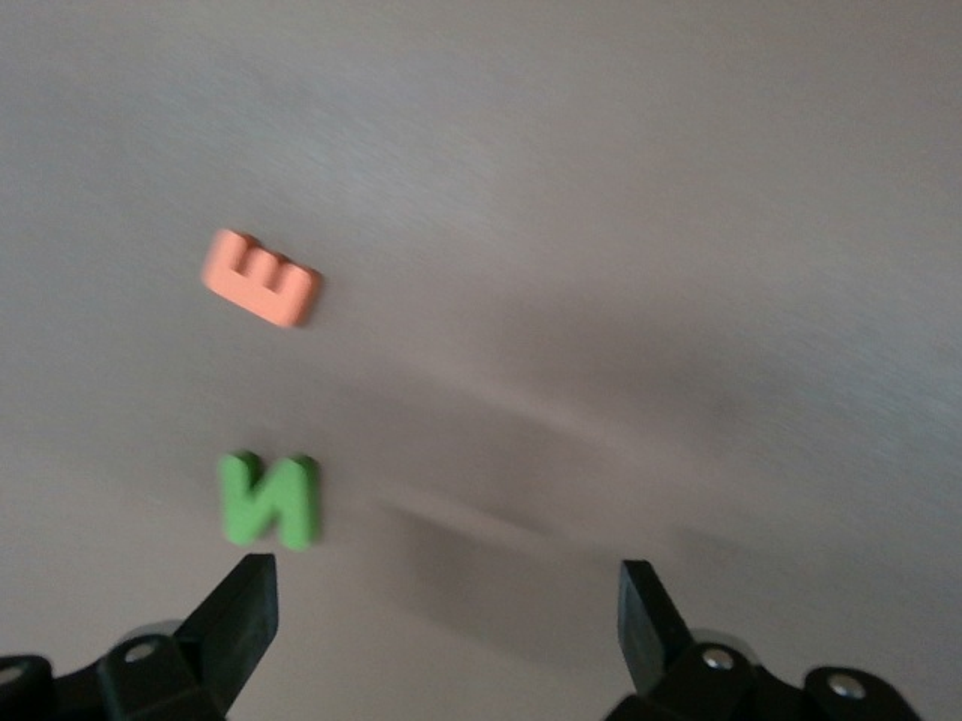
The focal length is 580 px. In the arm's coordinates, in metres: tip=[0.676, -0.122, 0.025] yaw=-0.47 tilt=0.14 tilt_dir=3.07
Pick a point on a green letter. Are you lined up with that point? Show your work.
Green letter: pixel (281, 496)
Going straight down, the gripper lands at: (466, 540)
Error right in the picture ≈ -0.061 m
Error up in the picture ≈ 0.016 m
Picture right, in the arm's axes = (cos(yaw), sin(yaw)) = (cos(-0.47), sin(-0.47)) = (0.892, -0.453)
Picture up, in the arm's axes = (-sin(yaw), cos(yaw)) = (0.453, 0.892)
Move = error right * picture right + error up * picture up = -0.061 * (0.892, -0.453) + 0.016 * (0.453, 0.892) = (-0.047, 0.042) m
Goal = tip + move = (0.676, -0.122) + (-0.047, 0.042) = (0.629, -0.080) m
Distance to move = sqrt((-0.047)^2 + 0.042^2) = 0.063 m
Lined up (within 0.02 m)? 0.063 >= 0.02, so no
